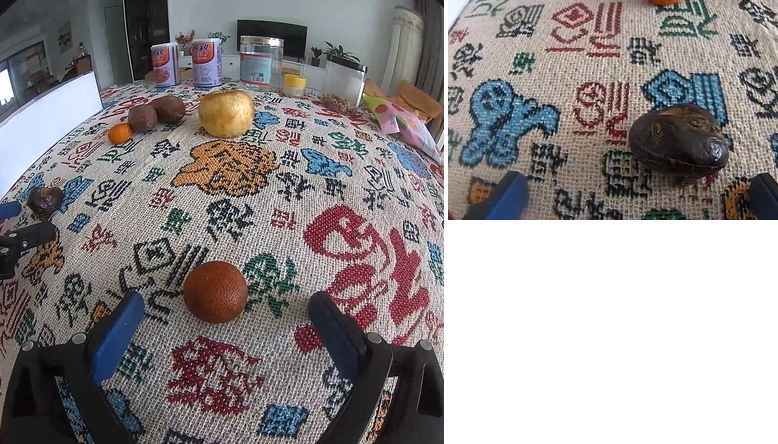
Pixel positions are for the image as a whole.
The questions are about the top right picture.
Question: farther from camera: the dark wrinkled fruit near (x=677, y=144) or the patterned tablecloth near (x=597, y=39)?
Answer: the patterned tablecloth

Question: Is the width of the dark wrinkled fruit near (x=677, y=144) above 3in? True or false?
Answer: false

